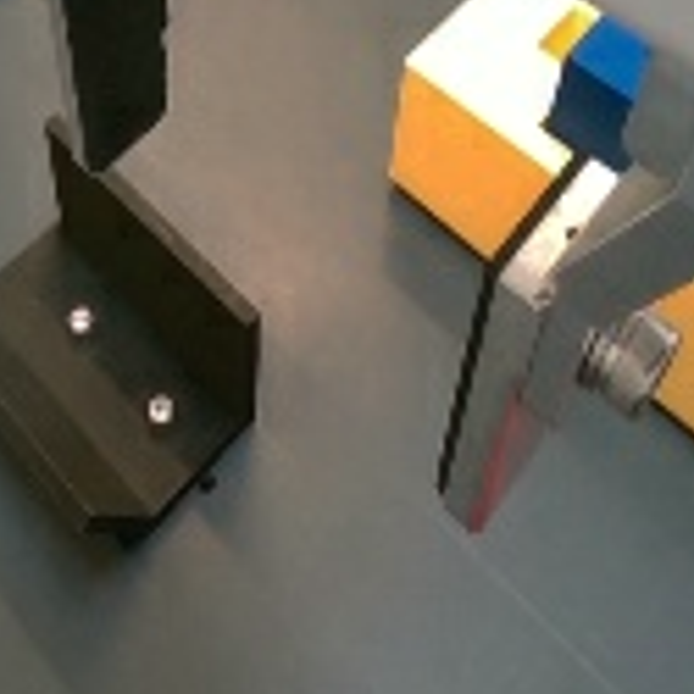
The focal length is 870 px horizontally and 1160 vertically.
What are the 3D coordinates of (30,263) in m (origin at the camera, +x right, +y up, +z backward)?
(-0.141, 0.028, -0.377)

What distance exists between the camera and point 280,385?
36.4cm

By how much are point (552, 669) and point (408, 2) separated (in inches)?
11.70

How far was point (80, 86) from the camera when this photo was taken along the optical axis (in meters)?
0.15

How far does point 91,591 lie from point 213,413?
74 millimetres

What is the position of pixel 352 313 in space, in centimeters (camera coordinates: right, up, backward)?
(0.2, 1.0, -38.8)

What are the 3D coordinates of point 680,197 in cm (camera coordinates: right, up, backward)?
(3.7, 1.2, -10.5)

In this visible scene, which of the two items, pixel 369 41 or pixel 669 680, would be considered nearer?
pixel 669 680

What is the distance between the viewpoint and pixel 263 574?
321mm

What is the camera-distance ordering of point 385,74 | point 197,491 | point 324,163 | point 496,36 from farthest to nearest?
point 385,74
point 324,163
point 496,36
point 197,491

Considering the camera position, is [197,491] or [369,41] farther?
[369,41]

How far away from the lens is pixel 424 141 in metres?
0.40

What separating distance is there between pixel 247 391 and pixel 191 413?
26 millimetres

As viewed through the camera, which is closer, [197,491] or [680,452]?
[197,491]

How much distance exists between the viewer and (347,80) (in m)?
0.46

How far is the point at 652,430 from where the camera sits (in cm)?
37.4

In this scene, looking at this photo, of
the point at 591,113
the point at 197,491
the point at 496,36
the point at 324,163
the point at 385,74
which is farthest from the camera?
the point at 385,74

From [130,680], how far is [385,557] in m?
0.10

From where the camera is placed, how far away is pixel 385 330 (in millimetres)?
385

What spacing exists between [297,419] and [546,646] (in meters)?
0.12

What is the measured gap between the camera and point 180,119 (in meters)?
0.44

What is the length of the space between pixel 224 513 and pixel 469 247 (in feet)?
0.51

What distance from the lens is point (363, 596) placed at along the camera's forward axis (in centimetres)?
32.1
